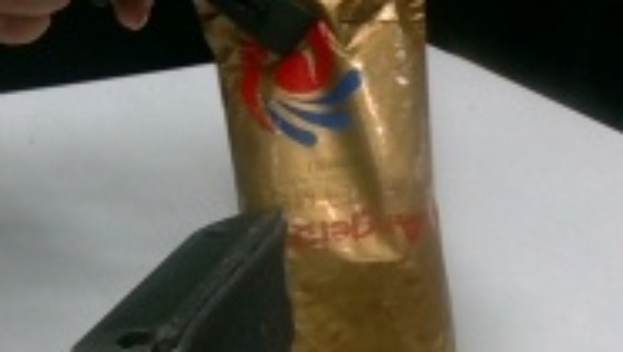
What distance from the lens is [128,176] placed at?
1.616ft

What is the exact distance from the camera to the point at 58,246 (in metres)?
0.423

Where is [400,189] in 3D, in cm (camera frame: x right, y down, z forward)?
(3.6, 0.5, 29.5)

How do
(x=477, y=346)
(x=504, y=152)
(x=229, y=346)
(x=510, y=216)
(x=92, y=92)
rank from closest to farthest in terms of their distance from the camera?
(x=229, y=346), (x=477, y=346), (x=510, y=216), (x=504, y=152), (x=92, y=92)

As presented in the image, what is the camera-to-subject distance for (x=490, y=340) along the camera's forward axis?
0.352 meters

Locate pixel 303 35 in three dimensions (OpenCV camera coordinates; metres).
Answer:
(-0.002, -0.056, 0.303)

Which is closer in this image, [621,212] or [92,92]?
[621,212]

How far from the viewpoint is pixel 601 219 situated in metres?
0.458

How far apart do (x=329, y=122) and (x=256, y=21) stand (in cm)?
4.8

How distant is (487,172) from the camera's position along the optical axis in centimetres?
51.1

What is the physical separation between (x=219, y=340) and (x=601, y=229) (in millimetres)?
417

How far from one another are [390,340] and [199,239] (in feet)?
0.703

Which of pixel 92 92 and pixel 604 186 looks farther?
pixel 92 92

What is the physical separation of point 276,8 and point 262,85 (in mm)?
32

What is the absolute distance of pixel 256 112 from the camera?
31.4cm

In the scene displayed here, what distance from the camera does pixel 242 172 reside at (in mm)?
326

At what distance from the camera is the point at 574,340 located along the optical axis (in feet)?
1.151

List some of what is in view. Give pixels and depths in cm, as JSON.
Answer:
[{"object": "bag", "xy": [346, 239], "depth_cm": 29.3}]
